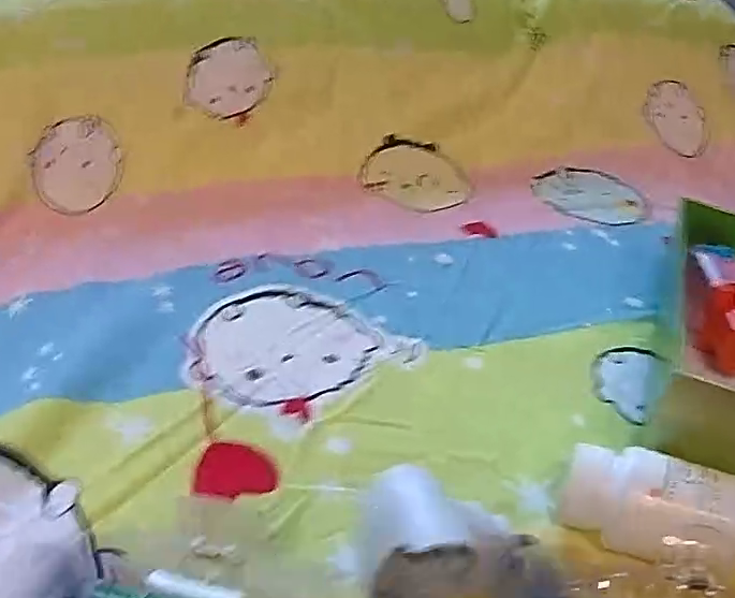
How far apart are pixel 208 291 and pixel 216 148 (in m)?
0.174

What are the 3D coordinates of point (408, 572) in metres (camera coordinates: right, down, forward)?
(0.016, 0.098, 0.223)

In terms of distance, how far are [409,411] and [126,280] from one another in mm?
210

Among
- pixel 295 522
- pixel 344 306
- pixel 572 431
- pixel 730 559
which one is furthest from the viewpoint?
pixel 344 306

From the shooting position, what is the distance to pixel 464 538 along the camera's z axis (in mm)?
207

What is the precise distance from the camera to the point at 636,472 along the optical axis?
0.805ft

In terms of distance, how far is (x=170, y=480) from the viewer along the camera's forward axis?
0.283m

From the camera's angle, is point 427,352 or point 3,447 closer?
point 3,447

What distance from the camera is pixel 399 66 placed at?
56.9cm

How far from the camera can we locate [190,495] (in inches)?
10.90

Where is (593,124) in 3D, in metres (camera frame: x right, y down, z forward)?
(0.223, -0.175, 0.608)

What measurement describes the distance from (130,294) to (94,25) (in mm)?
258

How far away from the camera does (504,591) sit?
9.49 inches

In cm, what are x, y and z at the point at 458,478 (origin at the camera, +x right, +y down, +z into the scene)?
(4.2, 8.0, 28.9)

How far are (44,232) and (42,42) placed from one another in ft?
0.550

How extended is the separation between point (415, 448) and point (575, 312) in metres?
0.164

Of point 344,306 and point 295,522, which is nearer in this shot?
point 295,522

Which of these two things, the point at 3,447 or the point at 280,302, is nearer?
the point at 3,447

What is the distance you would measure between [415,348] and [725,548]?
0.202 meters

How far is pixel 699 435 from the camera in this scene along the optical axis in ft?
0.835

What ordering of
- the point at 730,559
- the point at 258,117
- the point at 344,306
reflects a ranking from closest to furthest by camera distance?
the point at 730,559 → the point at 344,306 → the point at 258,117

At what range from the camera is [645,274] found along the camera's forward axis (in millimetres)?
452

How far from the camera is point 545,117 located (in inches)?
23.77
